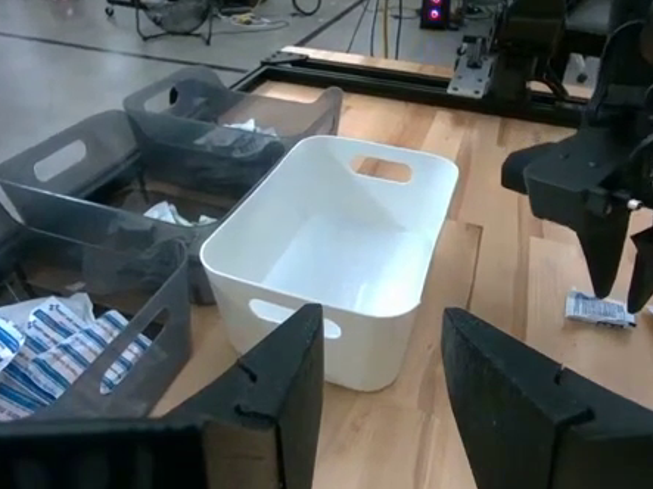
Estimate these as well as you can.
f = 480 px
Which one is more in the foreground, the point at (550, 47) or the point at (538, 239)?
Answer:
point at (538, 239)
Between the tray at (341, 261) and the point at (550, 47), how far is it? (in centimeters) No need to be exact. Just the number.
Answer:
43
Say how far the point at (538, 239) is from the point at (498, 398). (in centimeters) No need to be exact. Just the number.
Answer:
41
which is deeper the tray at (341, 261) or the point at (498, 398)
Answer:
tray at (341, 261)
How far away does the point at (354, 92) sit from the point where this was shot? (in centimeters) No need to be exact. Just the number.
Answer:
72
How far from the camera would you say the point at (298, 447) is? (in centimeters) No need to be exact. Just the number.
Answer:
8
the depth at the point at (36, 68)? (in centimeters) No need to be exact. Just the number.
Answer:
321
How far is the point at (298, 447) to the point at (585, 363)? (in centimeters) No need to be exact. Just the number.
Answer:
32
